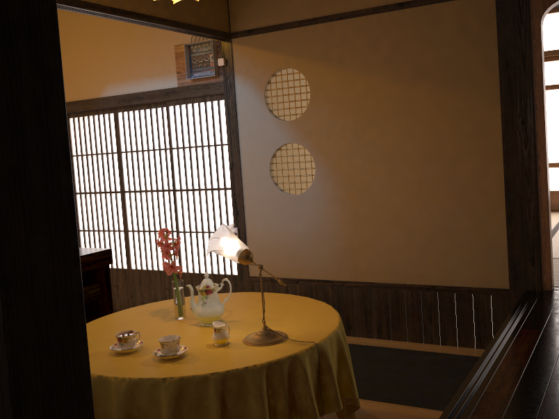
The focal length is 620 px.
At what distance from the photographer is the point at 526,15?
12.8 ft

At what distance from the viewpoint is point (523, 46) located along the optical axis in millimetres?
3934

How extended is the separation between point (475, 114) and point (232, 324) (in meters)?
2.31

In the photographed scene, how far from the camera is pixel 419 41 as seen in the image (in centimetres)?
429

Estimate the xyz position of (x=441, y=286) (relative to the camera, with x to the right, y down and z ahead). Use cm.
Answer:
(117, 56, 443)

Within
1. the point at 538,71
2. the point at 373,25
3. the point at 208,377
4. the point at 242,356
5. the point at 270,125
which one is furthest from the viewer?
the point at 270,125

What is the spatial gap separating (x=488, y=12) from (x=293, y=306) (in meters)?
2.40

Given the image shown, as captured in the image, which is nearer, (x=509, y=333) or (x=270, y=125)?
(x=509, y=333)

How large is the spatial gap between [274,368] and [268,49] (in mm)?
3147

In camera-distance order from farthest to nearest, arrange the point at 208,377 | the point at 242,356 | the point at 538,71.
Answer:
1. the point at 538,71
2. the point at 242,356
3. the point at 208,377

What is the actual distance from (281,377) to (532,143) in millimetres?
2523

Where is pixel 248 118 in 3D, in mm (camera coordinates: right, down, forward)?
(-256, -756, 5102)

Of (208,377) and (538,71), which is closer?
(208,377)

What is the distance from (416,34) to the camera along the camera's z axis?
429cm

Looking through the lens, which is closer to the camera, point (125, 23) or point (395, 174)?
point (395, 174)

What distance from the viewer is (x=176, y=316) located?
123 inches

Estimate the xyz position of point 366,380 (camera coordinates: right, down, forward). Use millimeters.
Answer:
(556, 1086, 3945)

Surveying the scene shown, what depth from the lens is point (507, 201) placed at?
13.5 feet

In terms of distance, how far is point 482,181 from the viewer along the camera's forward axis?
165 inches

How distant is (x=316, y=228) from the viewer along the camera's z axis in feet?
16.1

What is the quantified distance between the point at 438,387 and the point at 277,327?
55.9 inches

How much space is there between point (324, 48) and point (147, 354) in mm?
2899

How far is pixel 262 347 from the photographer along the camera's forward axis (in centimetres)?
259
